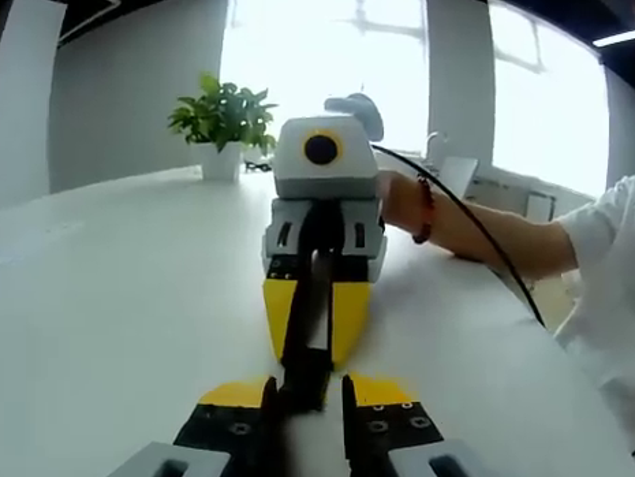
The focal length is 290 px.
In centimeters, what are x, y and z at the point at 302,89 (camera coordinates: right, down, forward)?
(-11.1, -123.2, 217.5)

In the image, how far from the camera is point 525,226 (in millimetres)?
283

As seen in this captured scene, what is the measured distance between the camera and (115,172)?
234.8 centimetres

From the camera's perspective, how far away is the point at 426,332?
18.3 cm

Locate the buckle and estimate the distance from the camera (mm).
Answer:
[310,358], 138 mm

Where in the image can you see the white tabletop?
(56, 336)

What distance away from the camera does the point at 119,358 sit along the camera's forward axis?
128 mm

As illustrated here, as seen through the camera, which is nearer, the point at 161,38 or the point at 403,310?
the point at 403,310

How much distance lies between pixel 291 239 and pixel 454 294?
15.5 cm

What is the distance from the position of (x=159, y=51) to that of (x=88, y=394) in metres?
2.949

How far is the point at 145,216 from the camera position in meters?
0.430

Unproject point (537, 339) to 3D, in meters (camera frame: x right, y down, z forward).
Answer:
(0.172, 0.076, 0.166)

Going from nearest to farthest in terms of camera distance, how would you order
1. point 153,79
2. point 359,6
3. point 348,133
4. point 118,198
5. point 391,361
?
point 391,361 < point 348,133 < point 118,198 < point 359,6 < point 153,79

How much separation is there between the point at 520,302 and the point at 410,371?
0.533 ft

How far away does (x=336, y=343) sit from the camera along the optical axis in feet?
0.481

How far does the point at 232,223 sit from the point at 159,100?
2.494 meters

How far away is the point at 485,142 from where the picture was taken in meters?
2.088

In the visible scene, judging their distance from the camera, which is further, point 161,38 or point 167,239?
point 161,38

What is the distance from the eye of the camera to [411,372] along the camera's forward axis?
0.477 ft
